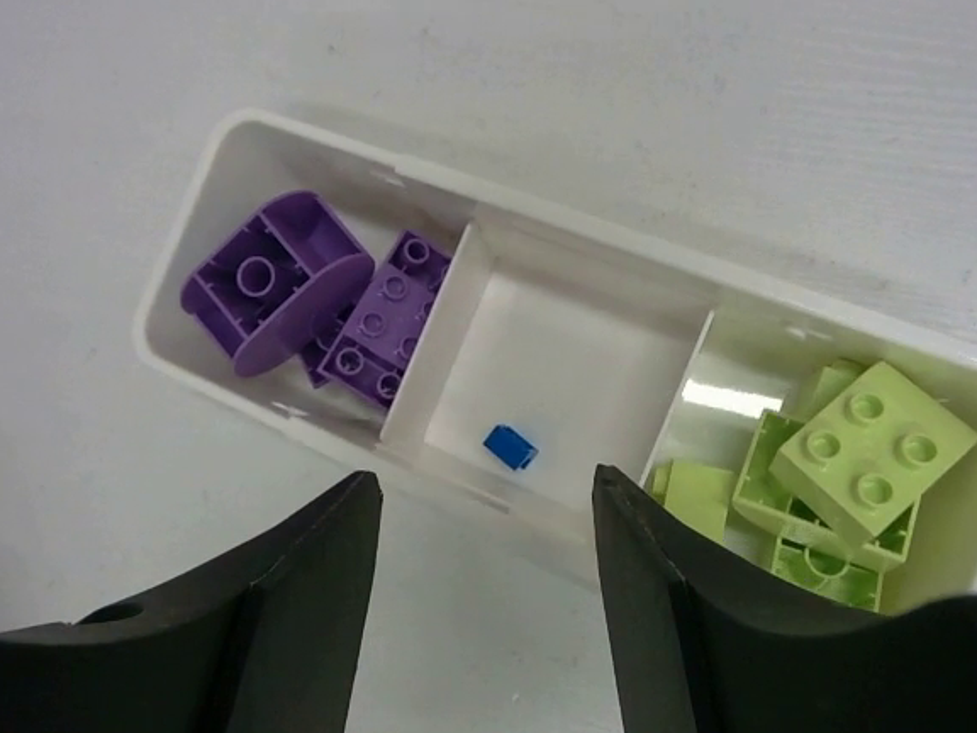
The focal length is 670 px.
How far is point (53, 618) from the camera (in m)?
0.305
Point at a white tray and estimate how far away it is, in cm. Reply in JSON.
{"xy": [631, 350], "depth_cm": 25.0}
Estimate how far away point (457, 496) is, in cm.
20.1
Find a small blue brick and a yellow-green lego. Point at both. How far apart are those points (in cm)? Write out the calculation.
Small blue brick: at (502, 442), depth ≈ 24.3 cm
Yellow-green lego: at (862, 460), depth ≈ 17.3 cm
Offset across the image ≈ 9.4 cm
Depth offset = 24.3 − 17.3 = 7.0 cm
Total distance = √(offset across the image² + depth offset²) = √(9.4² + 7.0²) = 11.7 cm
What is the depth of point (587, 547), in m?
0.201
